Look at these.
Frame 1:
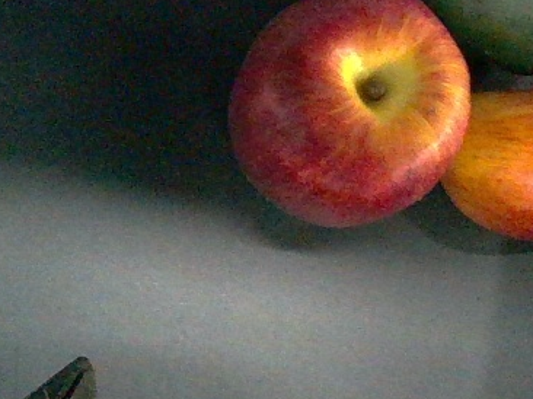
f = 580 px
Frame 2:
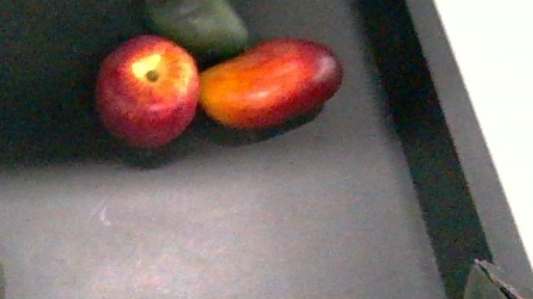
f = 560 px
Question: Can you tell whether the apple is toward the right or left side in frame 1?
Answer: Right.

